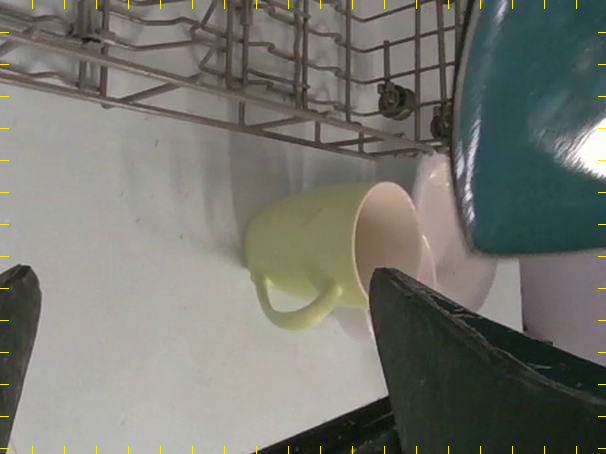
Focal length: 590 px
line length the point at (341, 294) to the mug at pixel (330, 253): 26 millimetres
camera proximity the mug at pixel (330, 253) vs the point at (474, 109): the point at (474, 109)
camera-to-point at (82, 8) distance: 313 millimetres
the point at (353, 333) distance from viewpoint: 522 millimetres
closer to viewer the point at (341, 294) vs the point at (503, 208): the point at (503, 208)
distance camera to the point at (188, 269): 378 millimetres
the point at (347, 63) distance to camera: 511 millimetres
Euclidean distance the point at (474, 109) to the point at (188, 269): 212 millimetres
